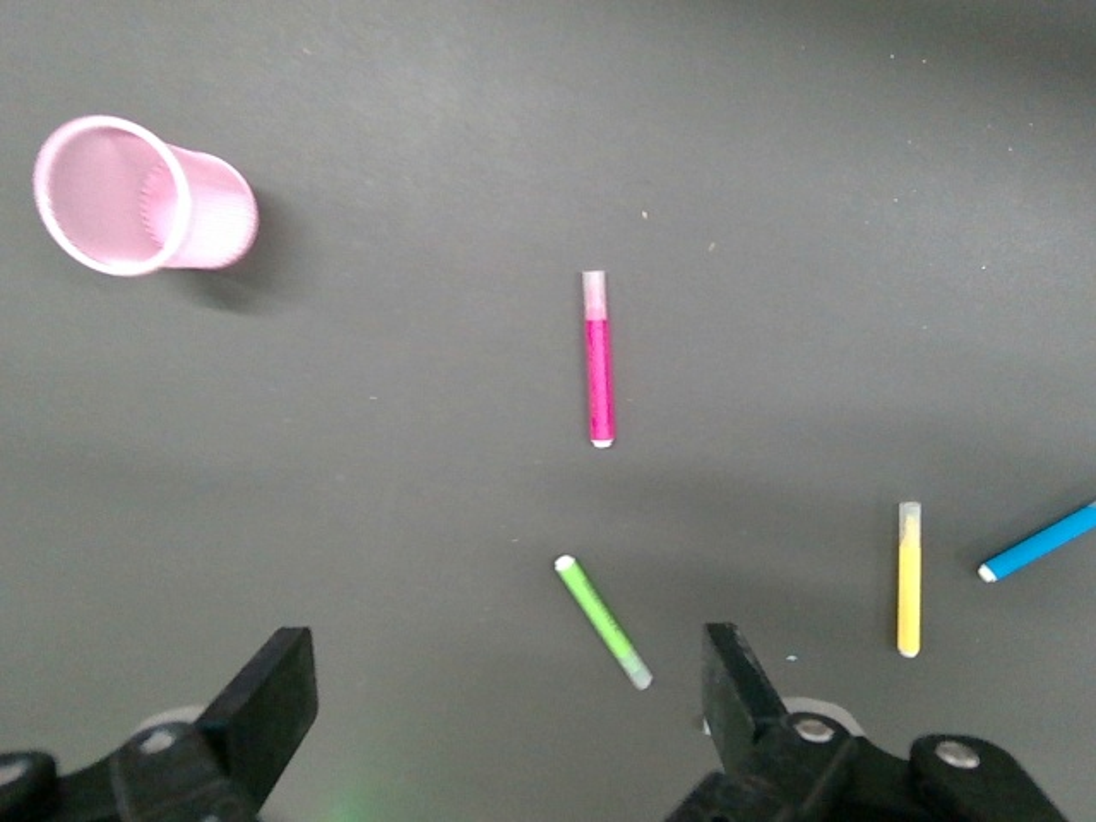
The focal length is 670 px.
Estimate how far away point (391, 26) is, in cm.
45.7
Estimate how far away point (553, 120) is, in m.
0.469
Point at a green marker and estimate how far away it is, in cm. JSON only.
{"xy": [601, 620], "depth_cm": 53.8}
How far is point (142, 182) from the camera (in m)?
0.463
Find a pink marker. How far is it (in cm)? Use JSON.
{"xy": [596, 358], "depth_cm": 49.6}
